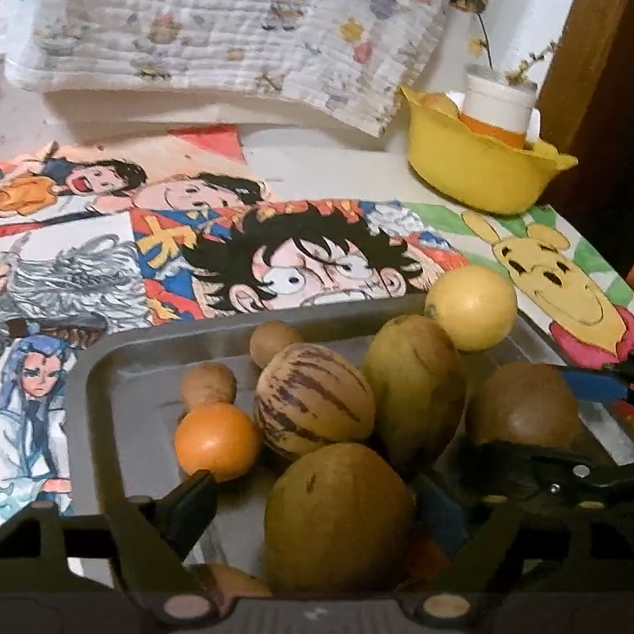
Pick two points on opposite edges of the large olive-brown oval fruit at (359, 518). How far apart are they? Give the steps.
True size ≈ 4.8 cm
Edges: (264, 518), (412, 518)
Size in pixels = 412 - 264 = 148 px
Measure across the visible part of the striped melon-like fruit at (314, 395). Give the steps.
True size ≈ 4.8 cm
Edges: (255, 411), (367, 382)
Size in pixels = √((367 - 255)² + (411 - 382)²) = 116 px
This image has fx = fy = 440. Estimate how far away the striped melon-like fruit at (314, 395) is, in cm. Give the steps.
Distance from the camera = focal length · true size / size in pixels = 440 · 4.8 / 116 = 18.2 cm
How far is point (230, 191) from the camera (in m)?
0.37
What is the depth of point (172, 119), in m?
0.38
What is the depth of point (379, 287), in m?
0.31
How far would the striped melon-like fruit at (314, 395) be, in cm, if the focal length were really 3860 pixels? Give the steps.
Distance from the camera = focal length · true size / size in pixels = 3860 · 4.8 / 116 = 159.7 cm
